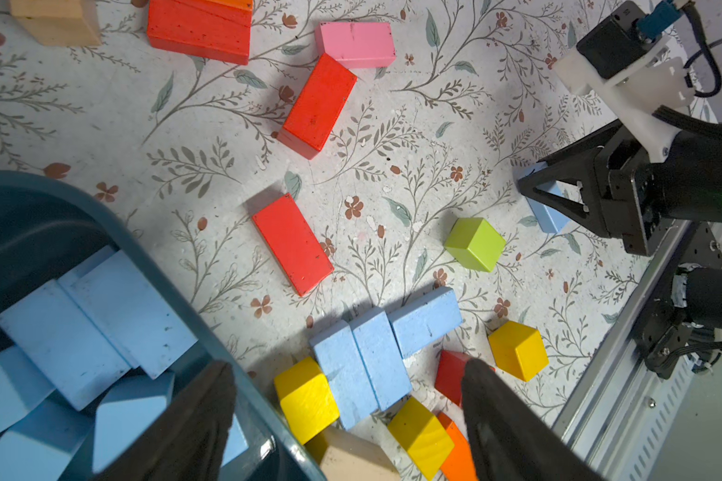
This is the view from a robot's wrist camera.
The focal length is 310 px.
Input: If the tan block at pixel <48, 1> is dragged toward the red brick at pixel <292, 243>, which side of the tan block at pixel <48, 1> trails, left or right?
Output: left
Input: Suppose a hand presses on the camera-view left side of the tan block at pixel <48, 1> and shoves it sideways; will the tan block at pixel <48, 1> go toward the gripper or away from the gripper?
Output: toward the gripper
Input: Going from the bottom of the image toward the top, which do you get to later: the tan block at pixel <48, 1> or the yellow cube at pixel <307, 398>?
Output: the tan block
Input: Suppose the picture is rotated 360 degrees. Which side of the gripper would the red brick at pixel <292, 243> then be on, right or left?
Output: left
Input: If you slide a card upward over the picture from the bottom, which of the red brick at pixel <292, 243> or the pink brick at pixel <355, 45> disappears later?
Output: the pink brick
